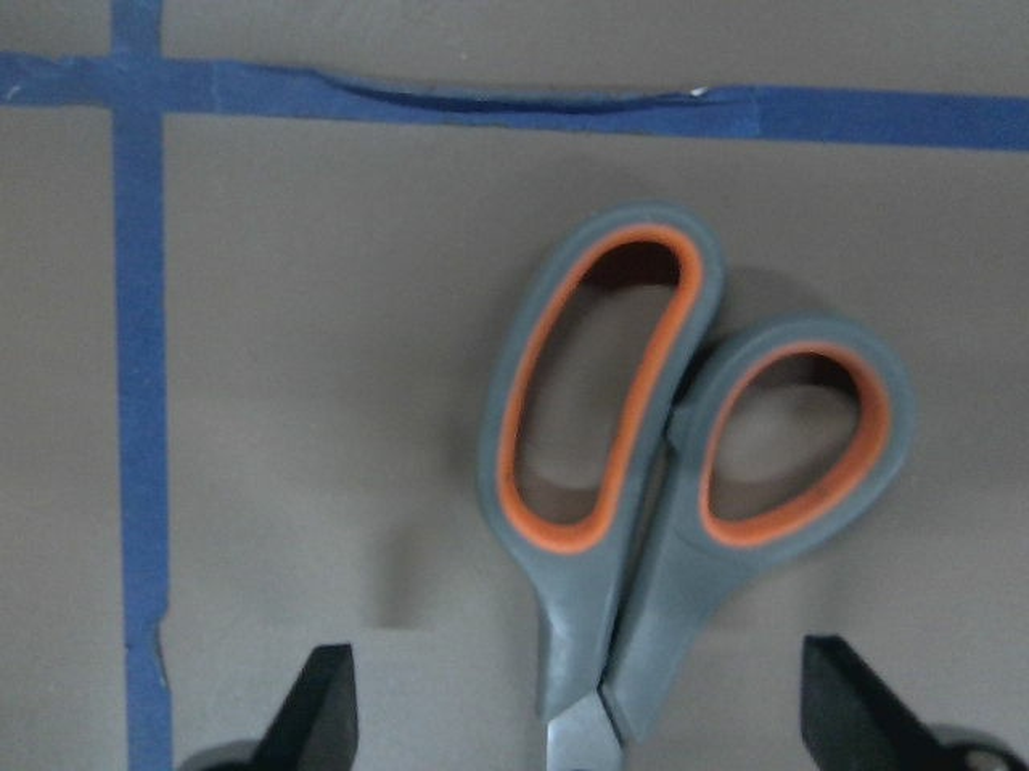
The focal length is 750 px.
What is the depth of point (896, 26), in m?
0.138
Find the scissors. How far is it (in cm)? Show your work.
Pixel: (616, 635)
Edge pixels: (502, 354), (743, 583)
Size in the image = sqrt((743 - 502)^2 + (583 - 354)^2) = 332 px
Real size ≈ 6.4 cm
Depth = focal length * real size / size in the image = 750 * 6.4 / 332 = 14.5 cm
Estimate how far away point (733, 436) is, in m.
0.149
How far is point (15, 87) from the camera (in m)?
0.143
